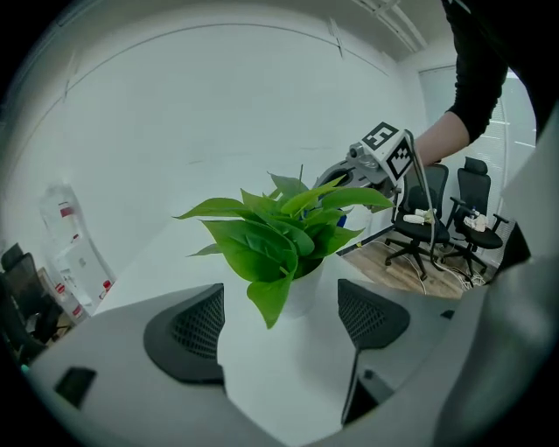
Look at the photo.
**Question:** does the spot at [193, 139] sit further than 13 inches away from the lens
A. No
B. Yes
**Answer:** B.

**Question:** does the spot at [355, 178] sit further than 5 inches away from the lens
A. Yes
B. No
**Answer:** A.

**Question:** does the spot at [295, 125] sit further than 20 inches away from the lens
A. No
B. Yes
**Answer:** B.

**Question:** does the spot at [199, 128] sit further than 40 inches away from the lens
A. No
B. Yes
**Answer:** A.

**Question:** does the spot at [251, 187] sit further than 50 inches away from the lens
A. Yes
B. No
**Answer:** B.

**Question:** does the spot at [192, 124] sit further than 10 inches away from the lens
A. Yes
B. No
**Answer:** A.

**Question:** Measure the spot at [192, 124] to the spot at [317, 129], straight line.
A. 10.6 inches
B. 58.4 inches
C. 18.7 inches
D. 33.1 inches
**Answer:** D.

**Question:** What distance is the spot at [317, 129] from the camera at?
A. 32.6 inches
B. 21.3 inches
**Answer:** A.

